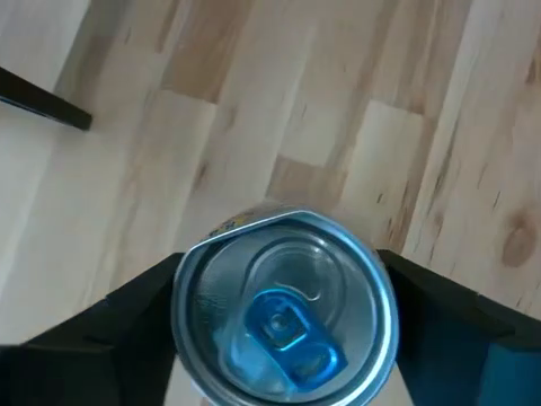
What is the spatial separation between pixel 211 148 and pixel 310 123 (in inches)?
2.47

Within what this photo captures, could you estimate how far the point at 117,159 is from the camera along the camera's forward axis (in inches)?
8.63

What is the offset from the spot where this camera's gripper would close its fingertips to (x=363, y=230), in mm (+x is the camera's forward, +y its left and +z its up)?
(113, -53, 3)

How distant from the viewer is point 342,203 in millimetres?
224

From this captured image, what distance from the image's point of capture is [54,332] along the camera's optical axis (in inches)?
2.33

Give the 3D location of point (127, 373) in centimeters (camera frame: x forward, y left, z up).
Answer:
(6.3, 2.6, -3.1)

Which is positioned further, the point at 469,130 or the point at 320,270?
the point at 469,130

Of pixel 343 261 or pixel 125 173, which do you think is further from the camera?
pixel 125 173

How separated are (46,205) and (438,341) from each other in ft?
0.731

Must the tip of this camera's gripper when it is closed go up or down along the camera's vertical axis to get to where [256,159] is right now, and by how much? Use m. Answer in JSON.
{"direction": "up", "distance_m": 0.047}

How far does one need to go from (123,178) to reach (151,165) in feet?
0.063

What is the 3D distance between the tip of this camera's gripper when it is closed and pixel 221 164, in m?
0.125

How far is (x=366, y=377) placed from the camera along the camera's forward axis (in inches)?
3.19

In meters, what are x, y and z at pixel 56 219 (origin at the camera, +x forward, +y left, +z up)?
(0.215, 0.131, -0.010)

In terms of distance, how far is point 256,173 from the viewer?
22.3 centimetres

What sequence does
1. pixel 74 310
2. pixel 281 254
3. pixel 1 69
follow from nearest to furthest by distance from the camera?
pixel 281 254, pixel 1 69, pixel 74 310

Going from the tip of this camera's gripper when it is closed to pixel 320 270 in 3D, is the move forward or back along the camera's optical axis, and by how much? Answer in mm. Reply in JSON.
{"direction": "back", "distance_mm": 26}

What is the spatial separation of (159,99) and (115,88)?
1.13 inches

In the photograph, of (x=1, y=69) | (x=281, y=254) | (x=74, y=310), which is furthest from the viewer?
(x=74, y=310)

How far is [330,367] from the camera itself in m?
0.081

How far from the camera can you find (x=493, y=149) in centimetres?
23.1

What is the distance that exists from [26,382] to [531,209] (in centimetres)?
26.6

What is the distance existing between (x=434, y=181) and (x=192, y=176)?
147mm

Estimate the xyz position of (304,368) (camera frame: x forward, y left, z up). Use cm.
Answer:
(8.1, -0.8, -3.7)

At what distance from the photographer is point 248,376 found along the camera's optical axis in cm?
8.3

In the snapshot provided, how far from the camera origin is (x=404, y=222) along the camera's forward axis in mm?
225

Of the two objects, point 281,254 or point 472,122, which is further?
point 472,122
